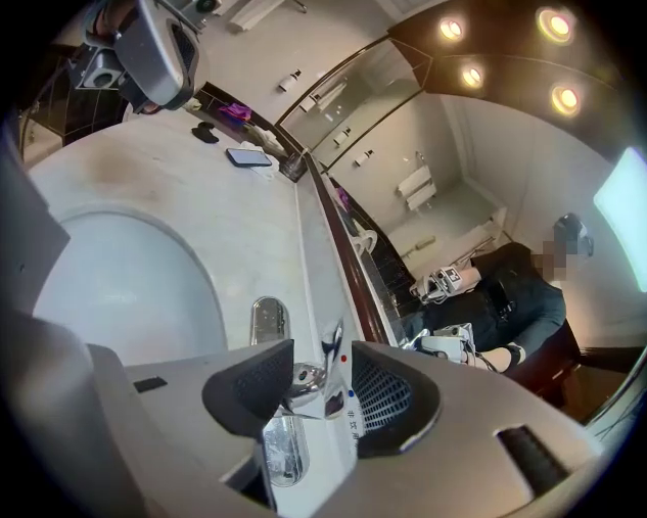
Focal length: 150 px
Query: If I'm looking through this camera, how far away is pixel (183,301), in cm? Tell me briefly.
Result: Maybe 15.5 cm.
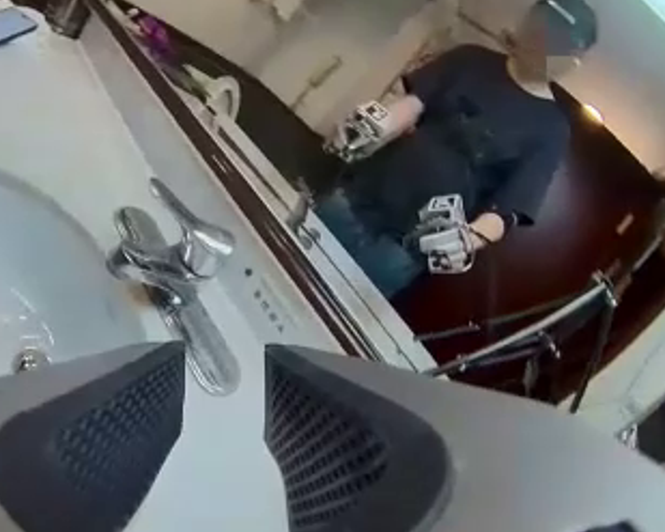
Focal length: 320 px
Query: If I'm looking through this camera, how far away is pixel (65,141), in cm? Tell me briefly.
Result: Maybe 34.4 cm.
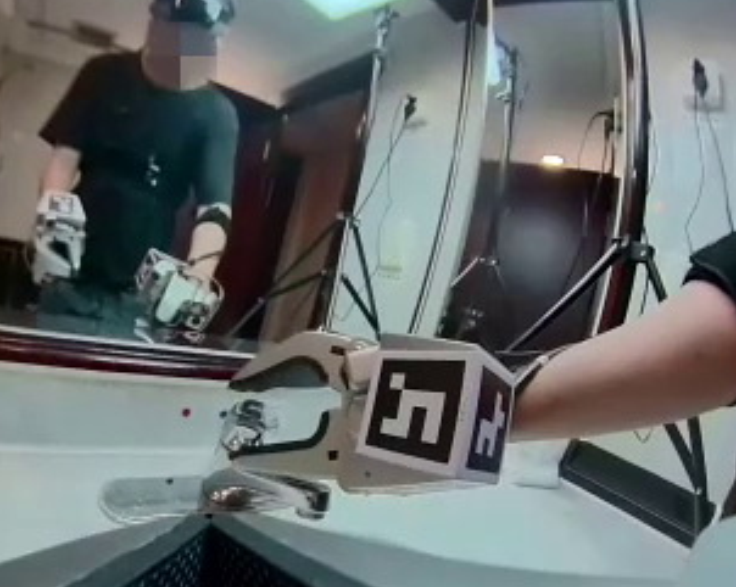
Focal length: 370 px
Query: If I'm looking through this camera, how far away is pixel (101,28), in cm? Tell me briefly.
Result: Maybe 134.4 cm.
